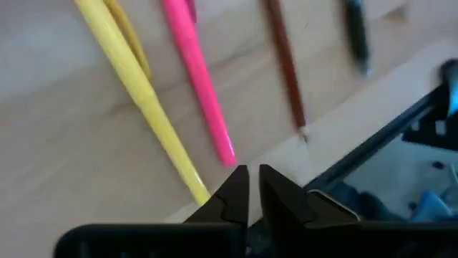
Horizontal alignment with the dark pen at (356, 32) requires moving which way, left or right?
right
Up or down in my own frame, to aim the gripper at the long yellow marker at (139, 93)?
up
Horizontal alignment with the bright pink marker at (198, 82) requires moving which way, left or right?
left
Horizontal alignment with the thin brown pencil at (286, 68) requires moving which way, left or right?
right
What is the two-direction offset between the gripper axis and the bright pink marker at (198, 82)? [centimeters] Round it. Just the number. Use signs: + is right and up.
-3, 4
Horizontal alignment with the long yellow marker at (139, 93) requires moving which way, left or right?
left
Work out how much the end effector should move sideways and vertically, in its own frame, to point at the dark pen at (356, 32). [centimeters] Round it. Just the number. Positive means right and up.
8, 7
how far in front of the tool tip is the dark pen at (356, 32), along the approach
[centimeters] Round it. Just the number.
9
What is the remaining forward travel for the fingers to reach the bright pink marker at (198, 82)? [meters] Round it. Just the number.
0.03
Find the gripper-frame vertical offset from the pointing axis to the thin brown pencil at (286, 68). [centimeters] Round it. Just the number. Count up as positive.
4
